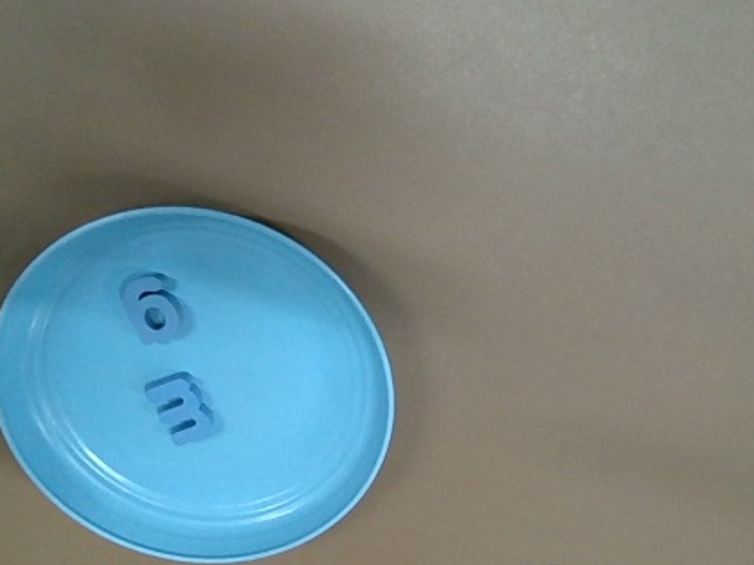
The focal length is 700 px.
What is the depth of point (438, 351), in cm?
35.3
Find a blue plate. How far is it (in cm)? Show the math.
Location: (191, 382)
Endpoints: (9, 293), (374, 476)
Size in pixels = √((374 - 9)² + (476 - 293)²) = 408 px
Real size ≈ 19.4 cm
Distance = focal length × real size / size in pixels = 700 × 19.4 / 408 = 33.3 cm
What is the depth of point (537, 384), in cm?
36.0
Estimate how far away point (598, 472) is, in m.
0.381
